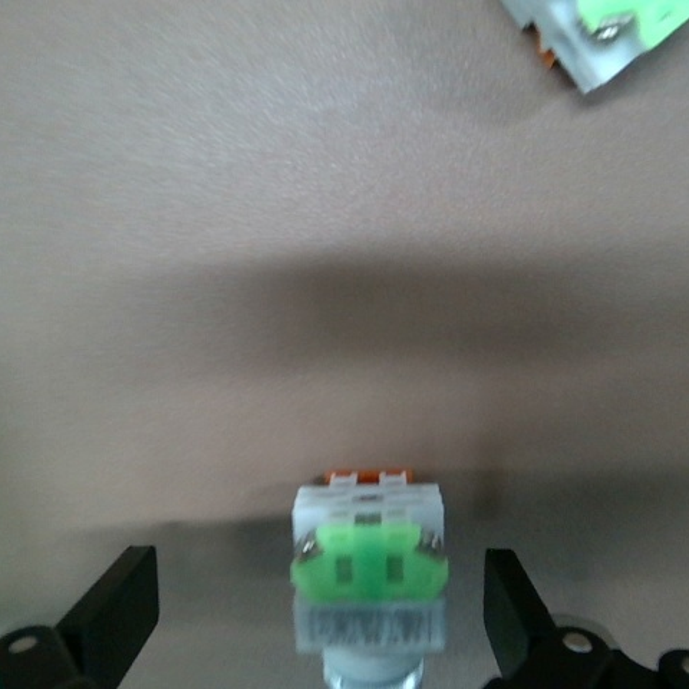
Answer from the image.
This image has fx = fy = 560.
Does the green button at (x=371, y=567) appear on the left or right relative to the tool tip?
(1) right
(2) left
-> (1) right
How far does the green button at (x=371, y=567) lie from the point of view of this shot?
(1) 130 mm
(2) 246 mm
-> (1) 130 mm
